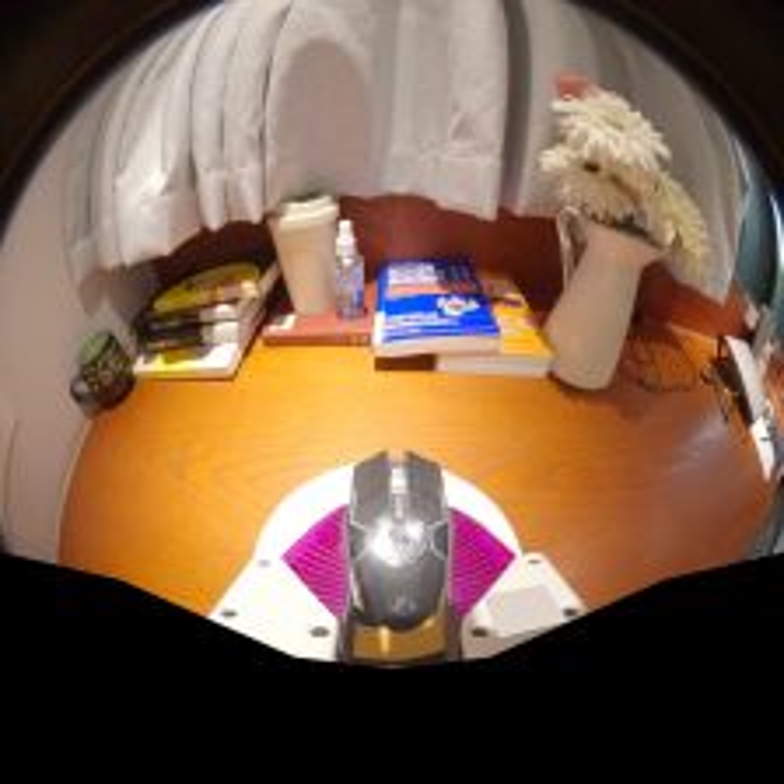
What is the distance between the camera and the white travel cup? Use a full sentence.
The distance between the lens and the white travel cup is 31.4cm.

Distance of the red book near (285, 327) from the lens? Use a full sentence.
Relative to the camera, the red book near (285, 327) sits at a depth of 40.3cm.

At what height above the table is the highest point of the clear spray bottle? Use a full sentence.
The top of the clear spray bottle is 15.6cm above the table.

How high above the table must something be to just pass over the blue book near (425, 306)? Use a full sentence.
The top of the blue book near (425, 306) is 6.2cm above the table.

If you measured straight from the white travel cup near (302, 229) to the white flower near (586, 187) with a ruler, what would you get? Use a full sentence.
The real-world distance between the white travel cup near (302, 229) and the white flower near (586, 187) is approximately 30.9cm.

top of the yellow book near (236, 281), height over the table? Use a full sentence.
The top of the yellow book near (236, 281) is 9.6cm above the table.

